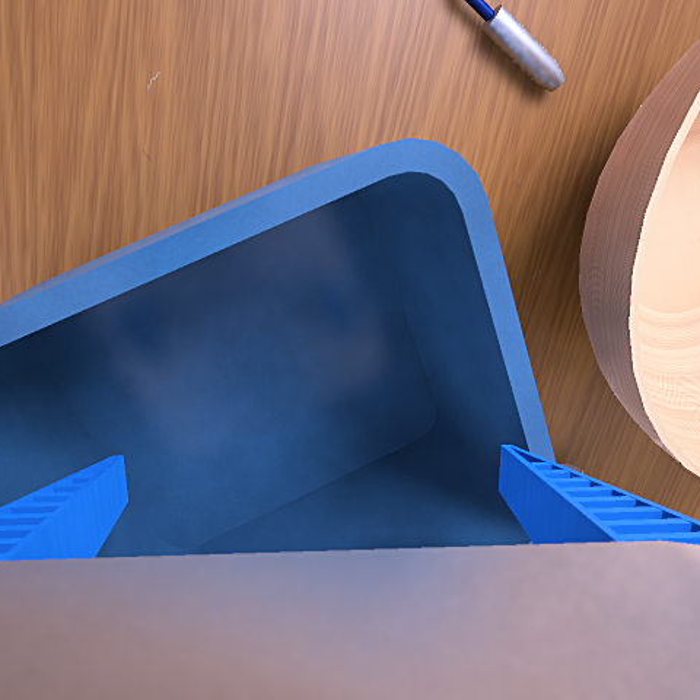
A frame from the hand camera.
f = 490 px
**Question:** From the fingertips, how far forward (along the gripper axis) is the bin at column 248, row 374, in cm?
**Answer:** About 6.5 centimetres

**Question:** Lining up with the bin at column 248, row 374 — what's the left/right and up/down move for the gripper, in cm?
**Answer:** Left: 2.6 centimetres / up: 1.2 centimetres

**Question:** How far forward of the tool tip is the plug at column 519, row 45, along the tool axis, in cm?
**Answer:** About 6.7 centimetres

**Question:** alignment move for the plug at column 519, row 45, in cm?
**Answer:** Right: 7.6 centimetres / up: 13.5 centimetres

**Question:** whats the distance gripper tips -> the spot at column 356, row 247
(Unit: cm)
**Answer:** About 9.5 centimetres

